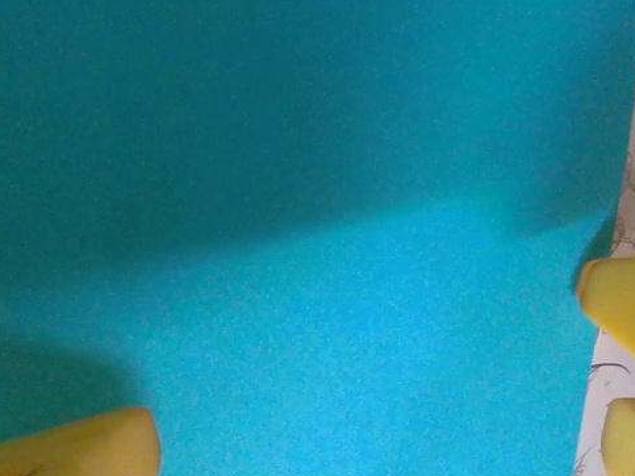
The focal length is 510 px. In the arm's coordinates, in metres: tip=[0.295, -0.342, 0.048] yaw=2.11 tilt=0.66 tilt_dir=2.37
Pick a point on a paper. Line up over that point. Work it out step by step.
Paper: at (288, 228)
Spot straight below the gripper: (299, 362)
Offset right in the image ≈ -0.001 m
Offset up in the image ≈ 0.032 m
Image right, in the arm's axes = (cos(yaw), sin(yaw)) = (cos(2.11), sin(2.11)) = (-0.513, 0.858)
Image up, in the arm's axes = (-sin(yaw), cos(yaw)) = (-0.858, -0.513)
Move = offset right × image right + offset up × image up = -0.001 × (-0.513, 0.858) + 0.032 × (-0.858, -0.513) = (-0.027, -0.017) m
Target = tip + move = (0.295, -0.342) + (-0.027, -0.017) = (0.268, -0.359) m
Length of the move = √((-0.027)² + (-0.017)²) = 0.032 m
Lined up before moving (within 0.02 m)? 0.032 ≥ 0.02, so no
